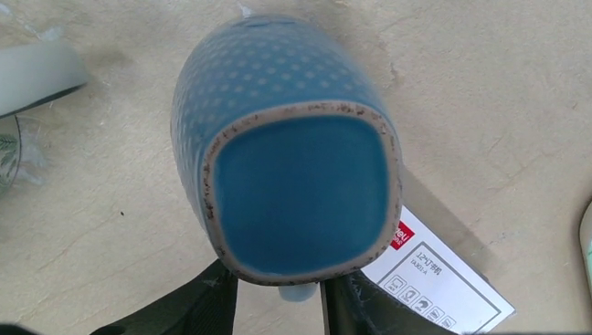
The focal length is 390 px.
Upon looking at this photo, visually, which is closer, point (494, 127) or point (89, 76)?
point (89, 76)

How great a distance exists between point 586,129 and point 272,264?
0.221 meters

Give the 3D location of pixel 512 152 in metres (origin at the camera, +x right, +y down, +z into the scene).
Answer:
(0.124, -0.008, 0.221)

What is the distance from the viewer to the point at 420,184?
0.220 metres

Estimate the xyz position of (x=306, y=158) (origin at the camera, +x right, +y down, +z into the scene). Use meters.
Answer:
(0.003, -0.002, 0.093)

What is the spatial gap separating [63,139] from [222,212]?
0.130 metres

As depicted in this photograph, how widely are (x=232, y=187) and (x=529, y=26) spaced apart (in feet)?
0.606

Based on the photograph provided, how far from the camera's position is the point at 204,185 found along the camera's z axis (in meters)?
0.091

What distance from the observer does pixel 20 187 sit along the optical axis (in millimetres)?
188

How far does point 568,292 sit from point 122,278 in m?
0.300

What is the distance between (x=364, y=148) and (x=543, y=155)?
0.183m

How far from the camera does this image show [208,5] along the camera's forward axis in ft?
0.564

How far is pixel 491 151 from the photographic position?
0.219 m

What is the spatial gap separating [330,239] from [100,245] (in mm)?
156

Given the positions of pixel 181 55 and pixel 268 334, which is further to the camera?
pixel 268 334

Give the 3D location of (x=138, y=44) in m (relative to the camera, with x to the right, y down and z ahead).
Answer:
(-0.068, -0.053, 0.173)

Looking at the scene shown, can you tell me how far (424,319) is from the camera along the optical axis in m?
0.082

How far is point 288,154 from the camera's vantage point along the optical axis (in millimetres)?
92

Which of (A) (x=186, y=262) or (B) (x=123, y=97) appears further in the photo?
(A) (x=186, y=262)

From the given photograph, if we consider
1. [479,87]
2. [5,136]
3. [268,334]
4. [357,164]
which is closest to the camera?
[357,164]

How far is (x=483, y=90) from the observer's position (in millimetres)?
205

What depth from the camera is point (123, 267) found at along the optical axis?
8.34 inches

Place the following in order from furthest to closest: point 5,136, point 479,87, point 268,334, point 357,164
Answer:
point 268,334 > point 479,87 > point 5,136 > point 357,164
